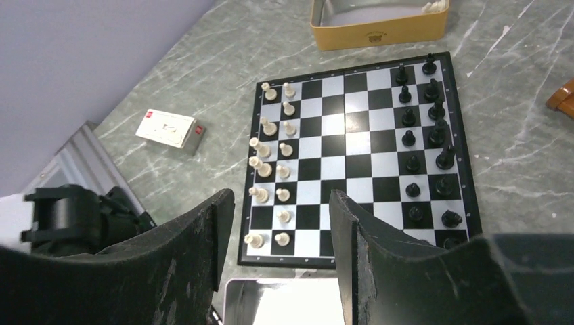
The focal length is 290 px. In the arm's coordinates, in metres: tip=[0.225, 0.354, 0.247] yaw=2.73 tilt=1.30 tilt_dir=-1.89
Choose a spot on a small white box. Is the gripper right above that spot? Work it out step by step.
Small white box: pixel (170, 128)
Going straight down, the gripper lands at: (348, 252)
Gap right in the picture ≈ -0.269 m
Gap up in the picture ≈ 0.198 m
Picture right, in the arm's axes = (cos(yaw), sin(yaw)) = (cos(2.73), sin(2.73)) = (-0.916, 0.400)
Picture up, in the arm's axes = (-sin(yaw), cos(yaw)) = (-0.400, -0.916)
Move = gap right × picture right + gap up × picture up = -0.269 × (-0.916, 0.400) + 0.198 × (-0.400, -0.916) = (0.167, -0.289) m
Target = tip + move = (0.225, 0.354) + (0.167, -0.289) = (0.392, 0.065) m
Length of the move = √(0.167² + (-0.289)²) = 0.334 m
Lined up (within 0.02 m)? 0.334 ≥ 0.02, so no
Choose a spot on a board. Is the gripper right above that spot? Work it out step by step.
Board: pixel (351, 154)
Going straight down, the gripper lands at: (348, 252)
Gap right in the picture ≈ 0.015 m
Gap up in the picture ≈ 0.120 m
Picture right, in the arm's axes = (cos(yaw), sin(yaw)) = (cos(2.73), sin(2.73)) = (-0.916, 0.400)
Picture up, in the arm's axes = (-sin(yaw), cos(yaw)) = (-0.400, -0.916)
Move = gap right × picture right + gap up × picture up = 0.015 × (-0.916, 0.400) + 0.120 × (-0.400, -0.916) = (-0.062, -0.104) m
Target = tip + move = (0.225, 0.354) + (-0.062, -0.104) = (0.163, 0.250) m
Length of the move = √((-0.062)² + (-0.104)²) = 0.121 m
Lined up (within 0.02 m)? 0.121 ≥ 0.02, so no
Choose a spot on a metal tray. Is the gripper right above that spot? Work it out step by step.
Metal tray: pixel (277, 301)
Going straight down, the gripper lands at: (348, 252)
Gap right in the picture ≈ -0.089 m
Gap up in the picture ≈ -0.054 m
Picture right, in the arm's axes = (cos(yaw), sin(yaw)) = (cos(2.73), sin(2.73)) = (-0.916, 0.400)
Picture up, in the arm's axes = (-sin(yaw), cos(yaw)) = (-0.400, -0.916)
Move = gap right × picture right + gap up × picture up = -0.089 × (-0.916, 0.400) + (-0.054) × (-0.400, -0.916) = (0.103, 0.014) m
Target = tip + move = (0.225, 0.354) + (0.103, 0.014) = (0.328, 0.368) m
Length of the move = √(0.103² + 0.014²) = 0.104 m
Lined up (within 0.02 m)? 0.104 ≥ 0.02, so no
